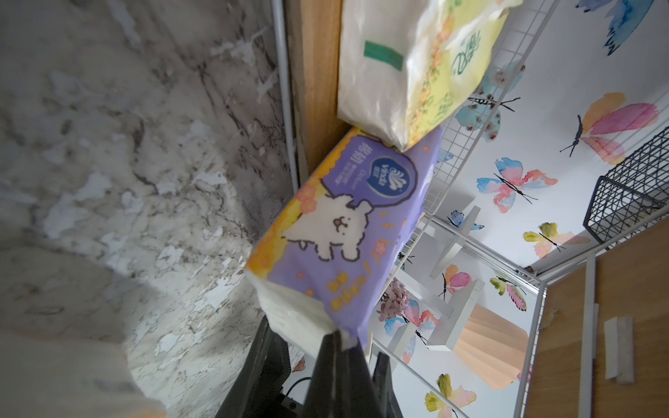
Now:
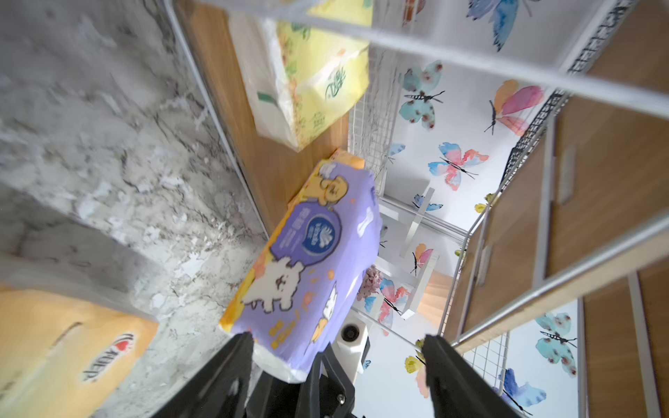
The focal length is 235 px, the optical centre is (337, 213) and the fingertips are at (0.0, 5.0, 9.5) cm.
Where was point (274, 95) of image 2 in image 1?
[402, 46]
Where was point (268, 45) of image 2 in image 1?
out of view
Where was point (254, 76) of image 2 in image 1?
[374, 11]
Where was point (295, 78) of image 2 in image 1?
[454, 18]
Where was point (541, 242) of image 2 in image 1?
out of view
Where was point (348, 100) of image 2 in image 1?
[470, 85]
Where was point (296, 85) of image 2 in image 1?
[448, 34]
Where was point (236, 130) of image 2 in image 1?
[310, 102]
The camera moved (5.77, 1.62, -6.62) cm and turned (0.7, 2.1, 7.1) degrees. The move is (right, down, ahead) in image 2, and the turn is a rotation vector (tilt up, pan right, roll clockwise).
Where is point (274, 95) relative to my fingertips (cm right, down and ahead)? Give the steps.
Match in image 1: (402, 46)
Lens distortion: small
Without the rotation = (402, 46) rotated by (-0.7, -2.1, -7.1) degrees = (372, 45)
Shift in x = 372 - 274 = 98 px
Pixels from centre = 372 - 337 = 35 px
Depth = (focal length * move right - pixels from centre * move ahead) / shift = (235 * 5.77 - 35 * (-6.62)) / 98 = (1355.95 - (-231.7)) / 98 = 1587.65 / 98 = 16.2 cm
Right of the camera ~ -4.4 cm
Down from the camera ~ -7.6 cm
Offset = (right, down, depth) - fingertips = (-4.4, -7.6, 16.2) - (0.0, 5.0, 9.5) = (-4.4, -12.6, 6.7) cm
Is that point where the fingertips would close? no
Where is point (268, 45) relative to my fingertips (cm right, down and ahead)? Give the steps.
Match in image 1: out of view, so can't triangulate
Depth ~ 13.4 cm
Right of the camera ~ -3.9 cm
Down from the camera ~ -9.0 cm
Offset = (right, down, depth) - fingertips = (-3.9, -9.0, 13.4) - (0.0, 5.0, 9.5) = (-3.9, -14.0, 3.9) cm
Is that point where the fingertips would close? no
